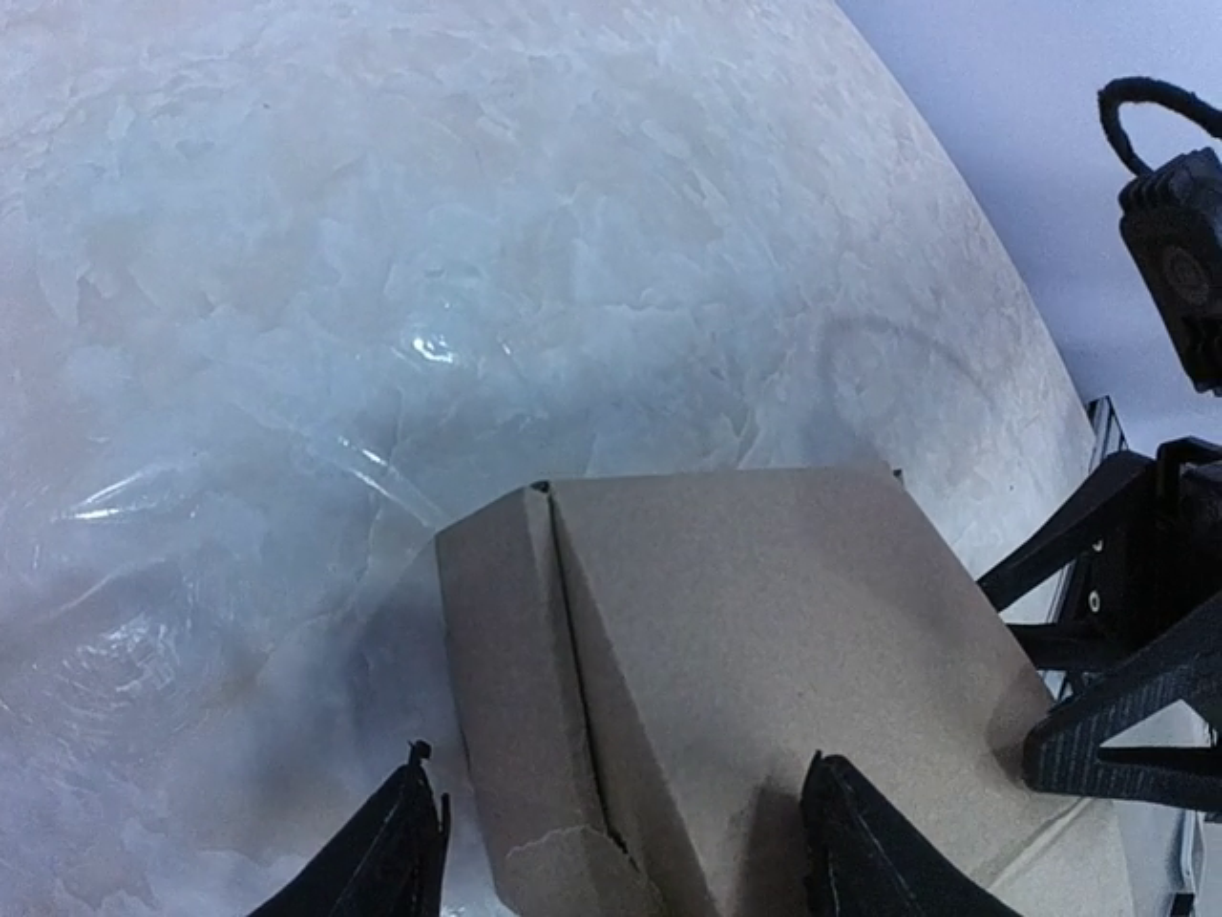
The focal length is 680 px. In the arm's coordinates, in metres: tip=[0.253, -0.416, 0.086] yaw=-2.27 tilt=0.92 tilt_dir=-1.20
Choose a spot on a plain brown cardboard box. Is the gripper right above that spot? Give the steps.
Plain brown cardboard box: pixel (669, 639)
Spot straight below the gripper: (615, 792)
Error right in the picture ≈ 0.014 m
Error up in the picture ≈ 0.026 m
Picture right, in the arm's axes = (cos(yaw), sin(yaw)) = (cos(-2.27), sin(-2.27)) = (-0.644, -0.765)
Picture up, in the arm's axes = (-sin(yaw), cos(yaw)) = (0.765, -0.644)
Move = error right × picture right + error up × picture up = 0.014 × (-0.644, -0.765) + 0.026 × (0.765, -0.644) = (0.011, -0.027) m
New position = tip + move = (0.253, -0.416) + (0.011, -0.027) = (0.264, -0.443) m
Length of the move = √(0.011² + (-0.027)²) = 0.029 m
Lined up (within 0.02 m)? 0.029 ≥ 0.02, so no
